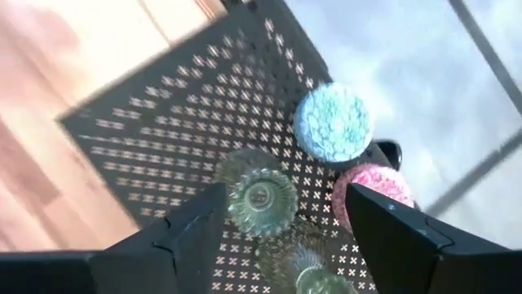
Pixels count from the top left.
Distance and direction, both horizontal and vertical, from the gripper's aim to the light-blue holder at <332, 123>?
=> Right 1.7 inches, up 0.0 inches.
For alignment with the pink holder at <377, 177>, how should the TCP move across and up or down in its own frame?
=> Right 3.1 inches, down 1.5 inches.
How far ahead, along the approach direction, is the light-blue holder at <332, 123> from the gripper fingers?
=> About 4.2 inches.
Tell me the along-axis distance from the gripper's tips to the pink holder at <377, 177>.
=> About 3.6 inches.
